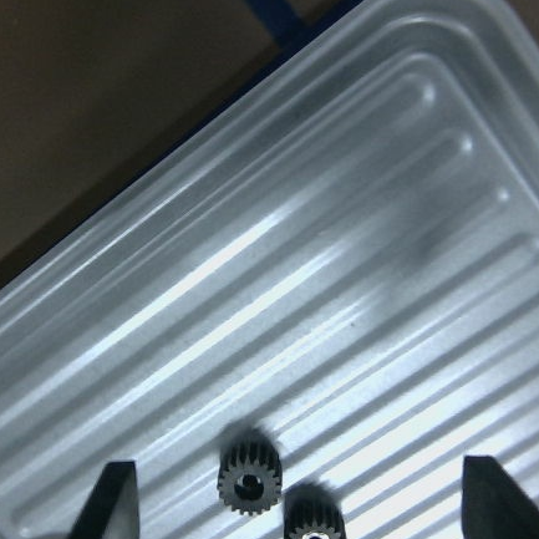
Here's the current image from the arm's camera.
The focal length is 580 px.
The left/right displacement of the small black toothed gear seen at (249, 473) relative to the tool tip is 1.3 cm to the left.
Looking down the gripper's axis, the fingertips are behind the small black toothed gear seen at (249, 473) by 4.1 cm.
